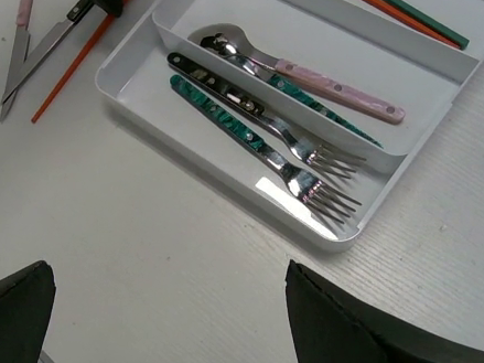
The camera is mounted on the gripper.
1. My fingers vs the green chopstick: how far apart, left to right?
right by 0.226 metres
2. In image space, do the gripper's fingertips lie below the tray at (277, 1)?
yes
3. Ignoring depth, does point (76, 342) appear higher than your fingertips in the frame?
no
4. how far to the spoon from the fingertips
approximately 0.318 metres
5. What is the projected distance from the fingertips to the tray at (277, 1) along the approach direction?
approximately 0.346 metres
